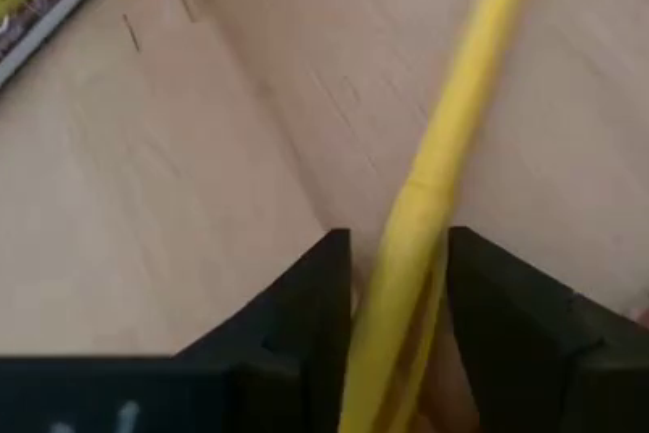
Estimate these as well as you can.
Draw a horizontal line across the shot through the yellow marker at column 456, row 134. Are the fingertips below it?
Yes.
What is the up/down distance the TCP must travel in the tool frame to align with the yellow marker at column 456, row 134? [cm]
Up: 2.3cm.
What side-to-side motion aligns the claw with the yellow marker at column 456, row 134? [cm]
Right: 1.1cm.
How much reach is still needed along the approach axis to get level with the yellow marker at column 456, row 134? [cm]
About 1.0cm.
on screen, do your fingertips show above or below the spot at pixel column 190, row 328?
Above.
